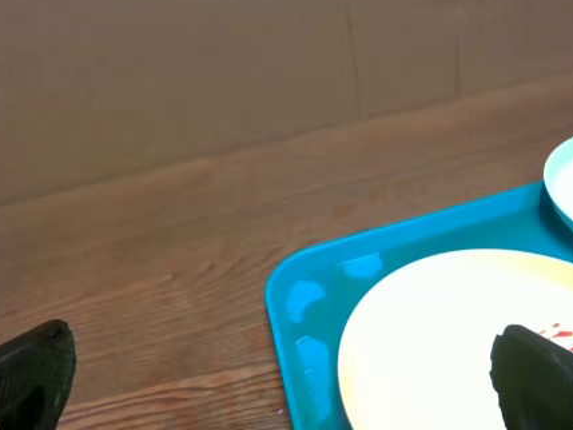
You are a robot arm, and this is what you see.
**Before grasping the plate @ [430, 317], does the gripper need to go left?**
No

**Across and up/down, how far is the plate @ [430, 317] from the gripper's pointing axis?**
9.7 centimeters to the right and 13.0 centimeters down

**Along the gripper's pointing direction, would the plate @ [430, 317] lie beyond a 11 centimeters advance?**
Yes

